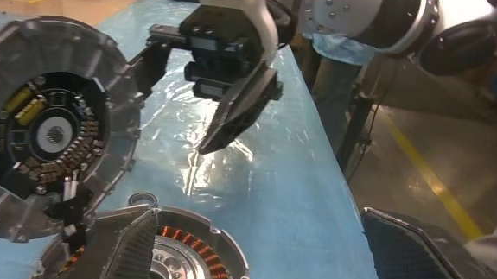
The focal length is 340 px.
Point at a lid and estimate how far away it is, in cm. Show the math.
Position in the image: (42, 101)
Endpoints: (43, 16), (43, 236)
Apparent size = 236 - 16 = 220 px
Real size ≈ 8.4 cm
Distance from the camera = focal length · real size / apparent size = 340 · 8.4 / 220 = 13.0 cm
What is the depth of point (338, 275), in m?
0.210
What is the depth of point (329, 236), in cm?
23.7
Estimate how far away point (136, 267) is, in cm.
8.4
